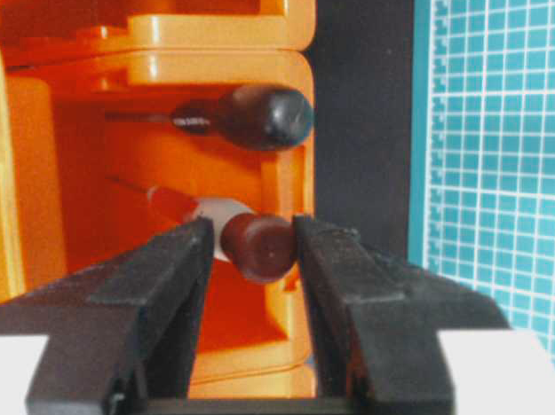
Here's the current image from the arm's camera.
Q1. Give the depth of pixel x=271, y=191 relative to the camera. Give it in m. Leave out the unit.
A1. 0.185

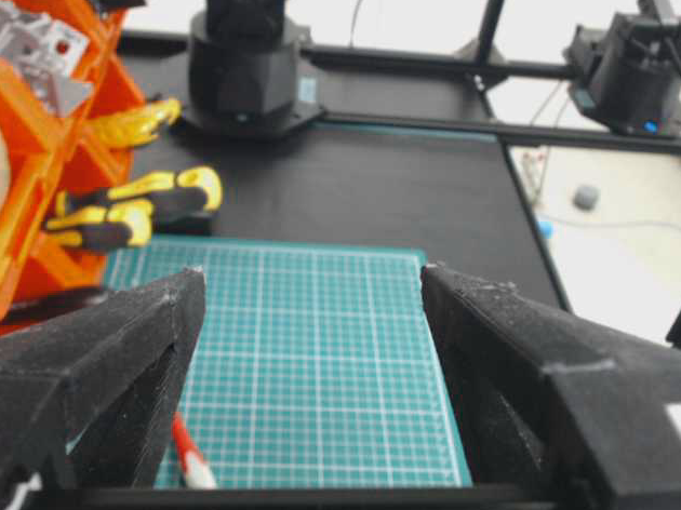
Q2. Give the depth of the screwdriver at pixel x=188, y=452 relative to the camera. Give it in m. Leave out the unit.
A2. 0.472

